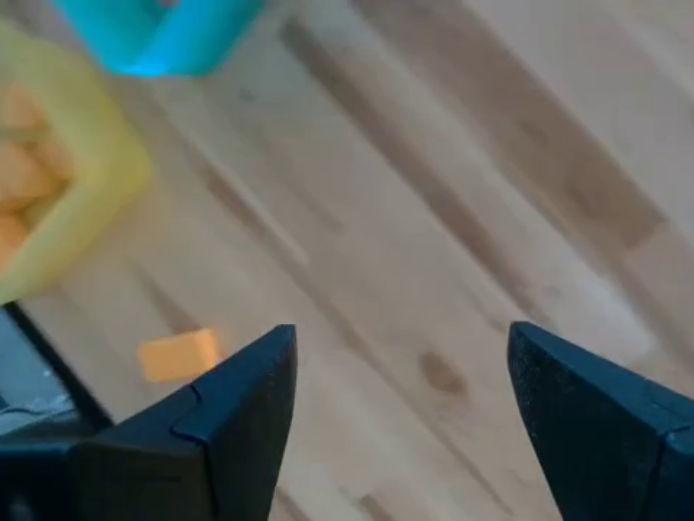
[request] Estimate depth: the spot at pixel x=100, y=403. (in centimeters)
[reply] 40.1 centimeters
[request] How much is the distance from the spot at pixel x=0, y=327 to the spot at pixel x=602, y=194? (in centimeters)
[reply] 49.2 centimeters
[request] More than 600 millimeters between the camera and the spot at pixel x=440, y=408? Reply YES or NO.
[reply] NO
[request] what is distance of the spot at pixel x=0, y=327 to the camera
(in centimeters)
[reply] 42.7 centimeters
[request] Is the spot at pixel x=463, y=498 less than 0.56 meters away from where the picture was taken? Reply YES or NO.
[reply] YES
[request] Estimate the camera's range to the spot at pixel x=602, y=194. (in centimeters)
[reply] 24.3 centimeters
